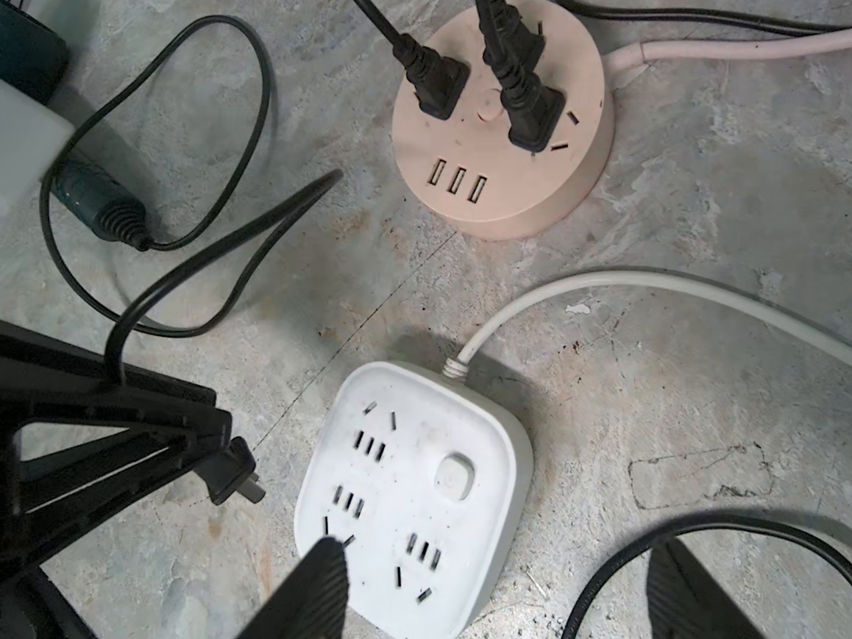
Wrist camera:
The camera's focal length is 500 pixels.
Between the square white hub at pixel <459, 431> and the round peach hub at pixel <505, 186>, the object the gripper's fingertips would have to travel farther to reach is the round peach hub.
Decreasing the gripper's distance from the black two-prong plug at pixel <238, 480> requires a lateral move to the left.
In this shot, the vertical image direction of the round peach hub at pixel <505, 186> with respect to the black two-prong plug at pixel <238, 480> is up.
